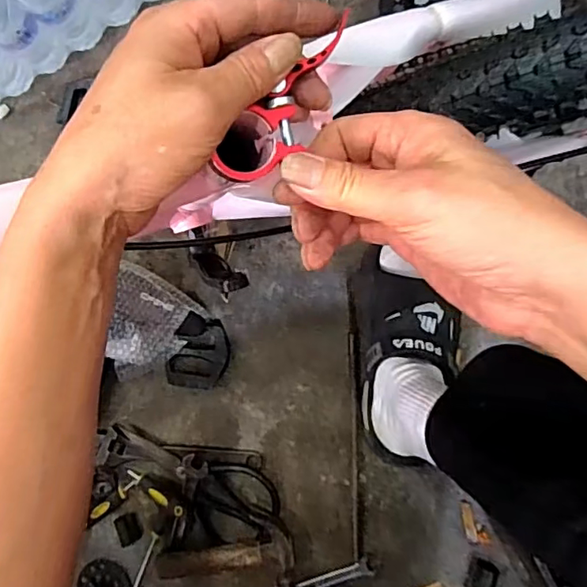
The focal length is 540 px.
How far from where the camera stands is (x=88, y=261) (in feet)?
0.748

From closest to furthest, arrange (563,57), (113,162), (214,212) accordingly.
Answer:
(113,162), (563,57), (214,212)

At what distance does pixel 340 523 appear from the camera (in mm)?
757

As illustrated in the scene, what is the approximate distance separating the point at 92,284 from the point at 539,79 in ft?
0.857

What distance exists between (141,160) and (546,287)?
0.168 meters

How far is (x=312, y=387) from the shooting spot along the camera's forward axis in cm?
74.5

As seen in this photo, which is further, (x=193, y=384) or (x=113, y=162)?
(x=193, y=384)

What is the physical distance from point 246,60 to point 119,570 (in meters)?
0.749

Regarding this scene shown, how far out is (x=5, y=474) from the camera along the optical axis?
222mm

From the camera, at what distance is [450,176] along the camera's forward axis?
0.232 meters

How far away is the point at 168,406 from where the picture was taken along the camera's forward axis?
74.5 centimetres

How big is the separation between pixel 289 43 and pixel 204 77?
0.160 feet

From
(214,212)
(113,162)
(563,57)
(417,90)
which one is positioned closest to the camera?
(113,162)

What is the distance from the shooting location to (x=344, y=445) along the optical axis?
74.6 cm

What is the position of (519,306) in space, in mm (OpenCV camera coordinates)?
(91, 3, 248)

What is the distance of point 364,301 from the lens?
74.2 centimetres

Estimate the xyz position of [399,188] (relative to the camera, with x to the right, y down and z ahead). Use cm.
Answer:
(4.3, -4.6, 23.4)

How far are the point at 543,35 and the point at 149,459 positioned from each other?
660mm

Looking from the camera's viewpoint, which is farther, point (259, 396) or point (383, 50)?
point (259, 396)

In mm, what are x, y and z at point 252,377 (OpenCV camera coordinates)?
(-61, 109, 745)

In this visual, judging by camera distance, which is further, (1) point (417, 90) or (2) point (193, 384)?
(2) point (193, 384)

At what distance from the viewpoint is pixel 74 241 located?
0.218m

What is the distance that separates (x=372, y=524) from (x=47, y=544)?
58.2 cm
